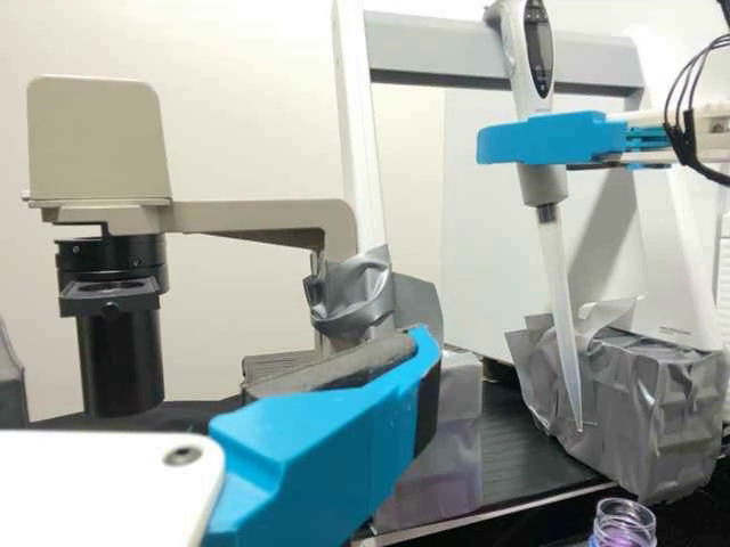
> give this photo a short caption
robot grippers at a lab bench
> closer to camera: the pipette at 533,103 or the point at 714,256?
Pretty sure it's the pipette at 533,103.
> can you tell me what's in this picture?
a blue gripper holds an electronic pipette upright near a taped-up frame, with another blue gripper finger in the foreground, a beige microscope-like device on the left and an open clear bottle at the bottom right.
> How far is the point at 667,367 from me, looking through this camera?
That's 15.2 in.
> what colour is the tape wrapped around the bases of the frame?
the tape is silvery grey.
